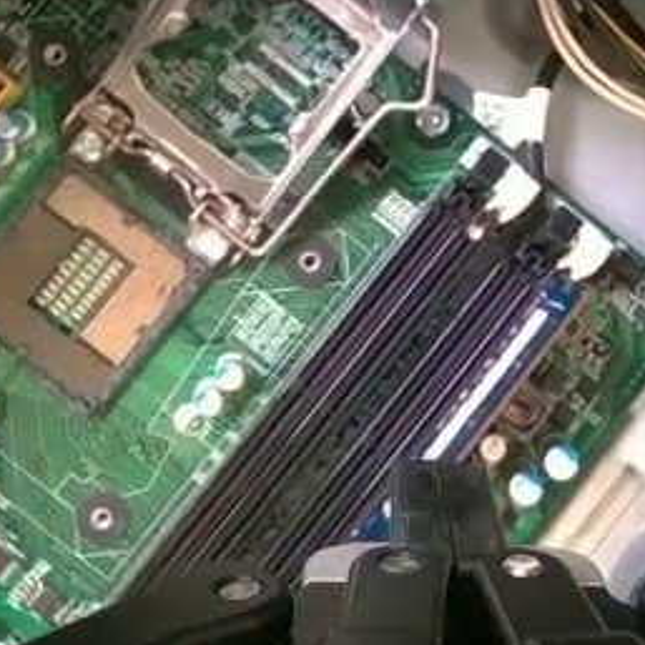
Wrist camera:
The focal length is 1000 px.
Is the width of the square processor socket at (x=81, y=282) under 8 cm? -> Yes
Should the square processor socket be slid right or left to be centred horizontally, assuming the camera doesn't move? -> right
